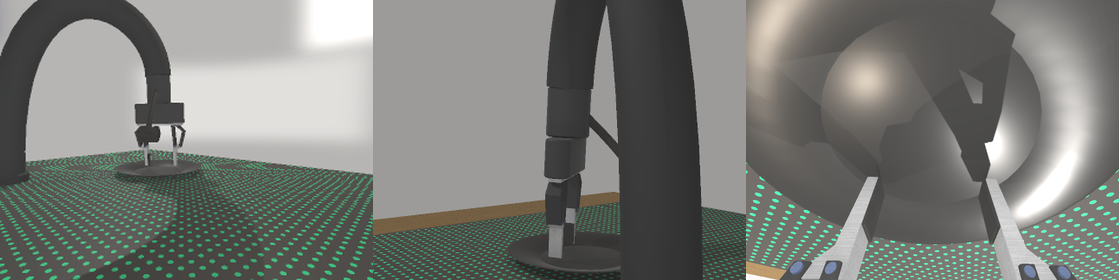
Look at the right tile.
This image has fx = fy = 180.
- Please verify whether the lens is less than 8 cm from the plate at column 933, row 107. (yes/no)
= No
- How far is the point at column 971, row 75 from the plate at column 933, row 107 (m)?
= 0.027
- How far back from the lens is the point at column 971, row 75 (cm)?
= 9.2
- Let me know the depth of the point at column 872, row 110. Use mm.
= 105
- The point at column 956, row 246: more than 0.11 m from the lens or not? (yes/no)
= Yes
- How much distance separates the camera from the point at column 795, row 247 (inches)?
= 9.0
